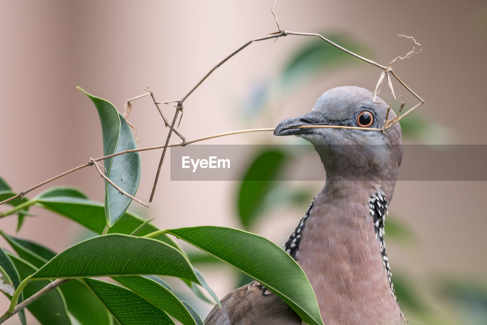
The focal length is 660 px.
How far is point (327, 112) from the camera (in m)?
0.351
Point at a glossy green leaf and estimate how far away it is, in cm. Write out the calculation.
Location: (116, 258)
Opposite edges: (32, 276), (185, 257)
Size in pixels = √((185 - 32)² + (276 - 257)²) = 154 px
Actual size ≈ 5.8 cm
Depth = focal length · actual size / size in pixels = 660 · 5.8 / 154 = 24.9 cm
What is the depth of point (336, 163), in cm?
35.6
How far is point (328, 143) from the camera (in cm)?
35.2
